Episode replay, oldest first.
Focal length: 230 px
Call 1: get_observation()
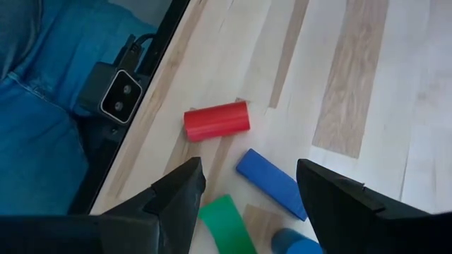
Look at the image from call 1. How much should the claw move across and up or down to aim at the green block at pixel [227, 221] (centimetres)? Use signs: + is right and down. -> -1.3, 9.2
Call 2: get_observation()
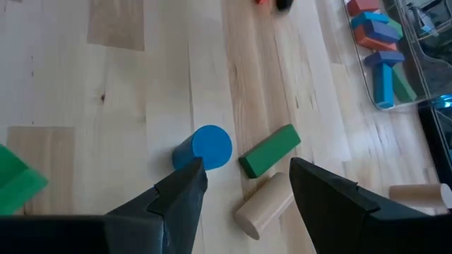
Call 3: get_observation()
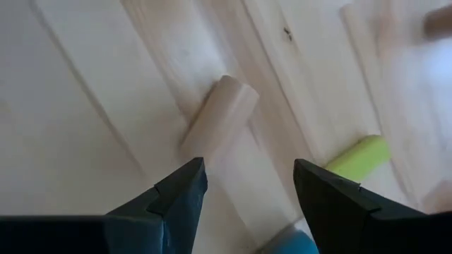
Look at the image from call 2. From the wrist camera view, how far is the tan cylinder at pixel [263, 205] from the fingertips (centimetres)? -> 10.7
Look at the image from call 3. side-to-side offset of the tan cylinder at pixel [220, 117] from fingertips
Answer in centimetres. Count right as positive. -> -1.8
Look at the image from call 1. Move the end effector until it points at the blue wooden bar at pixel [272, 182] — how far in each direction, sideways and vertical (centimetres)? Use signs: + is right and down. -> 2.7, 6.2
